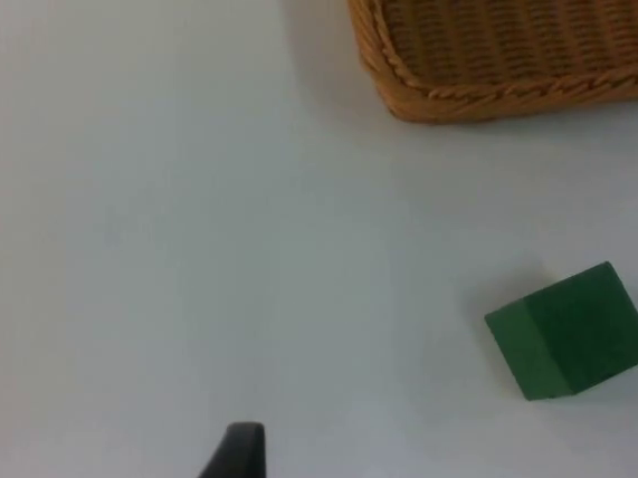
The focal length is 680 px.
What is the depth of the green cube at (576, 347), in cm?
29.9
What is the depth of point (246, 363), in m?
0.34
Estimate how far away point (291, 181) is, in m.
0.37
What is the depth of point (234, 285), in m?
0.35
